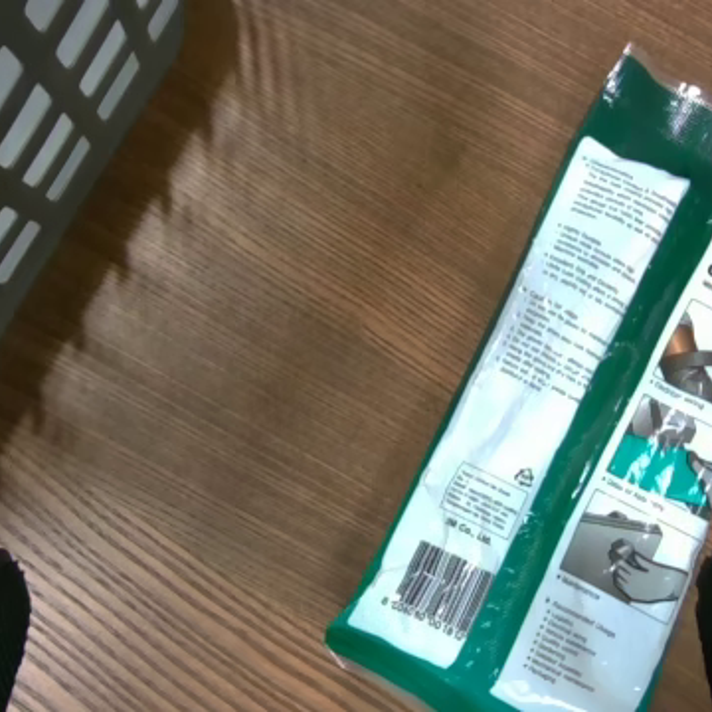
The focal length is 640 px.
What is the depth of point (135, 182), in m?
0.290
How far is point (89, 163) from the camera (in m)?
0.258
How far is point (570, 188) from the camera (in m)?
0.285
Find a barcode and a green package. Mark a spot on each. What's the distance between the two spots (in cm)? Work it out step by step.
Barcode: at (444, 586), depth ≈ 26.8 cm
Green package: at (509, 614), depth ≈ 27.0 cm
Difference across the image ≈ 3.1 cm
Depth difference = 27.0 - 26.8 = 0.2 cm
Straight-line distance = sqrt(difference across the image^2 + depth difference^2) = sqrt(3.1^2 + 0.2^2) = 3.1 cm
